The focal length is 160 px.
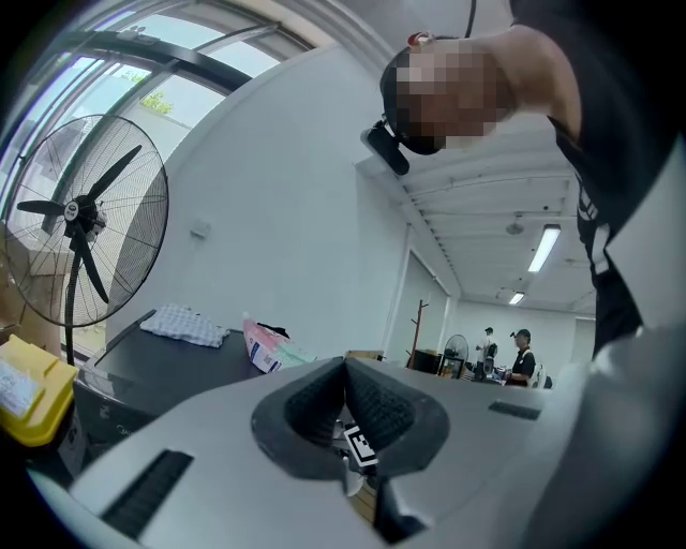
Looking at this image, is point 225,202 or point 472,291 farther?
point 472,291

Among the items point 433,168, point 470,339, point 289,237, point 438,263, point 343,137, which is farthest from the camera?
point 470,339

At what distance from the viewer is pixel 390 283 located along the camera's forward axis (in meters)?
2.311

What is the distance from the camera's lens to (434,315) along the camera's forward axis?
418.1cm

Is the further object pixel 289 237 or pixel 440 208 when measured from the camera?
pixel 440 208

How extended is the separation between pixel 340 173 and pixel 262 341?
5.549 ft

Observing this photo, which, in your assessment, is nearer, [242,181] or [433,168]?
[242,181]

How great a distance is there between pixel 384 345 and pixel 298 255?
190.3 centimetres

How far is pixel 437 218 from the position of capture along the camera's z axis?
2652 millimetres

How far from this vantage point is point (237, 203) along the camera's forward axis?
944mm

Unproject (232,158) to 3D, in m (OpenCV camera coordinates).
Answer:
(-0.797, -0.829, 0.866)

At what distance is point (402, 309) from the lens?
2757 millimetres

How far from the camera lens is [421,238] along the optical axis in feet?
9.957

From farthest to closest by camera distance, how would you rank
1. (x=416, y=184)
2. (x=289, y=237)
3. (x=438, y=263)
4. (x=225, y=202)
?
1. (x=438, y=263)
2. (x=416, y=184)
3. (x=289, y=237)
4. (x=225, y=202)

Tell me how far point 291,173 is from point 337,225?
0.639 m

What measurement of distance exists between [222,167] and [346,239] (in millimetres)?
1245

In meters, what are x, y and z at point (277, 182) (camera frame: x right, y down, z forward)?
(-0.526, -0.721, 1.118)

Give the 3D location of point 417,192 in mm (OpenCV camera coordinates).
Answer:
(1156, -1295, 2264)

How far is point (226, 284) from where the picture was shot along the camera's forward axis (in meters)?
0.938

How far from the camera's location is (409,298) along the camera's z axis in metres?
2.940

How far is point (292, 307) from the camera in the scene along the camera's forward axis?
1275mm

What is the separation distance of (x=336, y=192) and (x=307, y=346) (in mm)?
1512

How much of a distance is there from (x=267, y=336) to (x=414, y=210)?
112.17 inches
